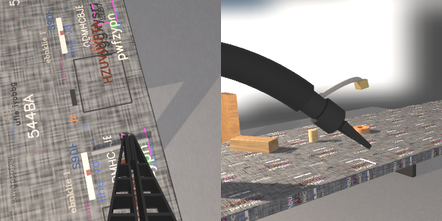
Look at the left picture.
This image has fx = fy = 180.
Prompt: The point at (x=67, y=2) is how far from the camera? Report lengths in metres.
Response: About 0.226 metres

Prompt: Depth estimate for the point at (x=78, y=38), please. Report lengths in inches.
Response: About 8.6 inches

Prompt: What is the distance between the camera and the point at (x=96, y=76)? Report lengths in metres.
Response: About 0.210 metres

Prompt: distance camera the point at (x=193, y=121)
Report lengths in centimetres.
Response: About 114.1 centimetres

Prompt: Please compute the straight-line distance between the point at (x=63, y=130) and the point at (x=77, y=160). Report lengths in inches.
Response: About 1.4 inches

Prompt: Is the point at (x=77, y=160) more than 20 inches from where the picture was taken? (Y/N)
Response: N

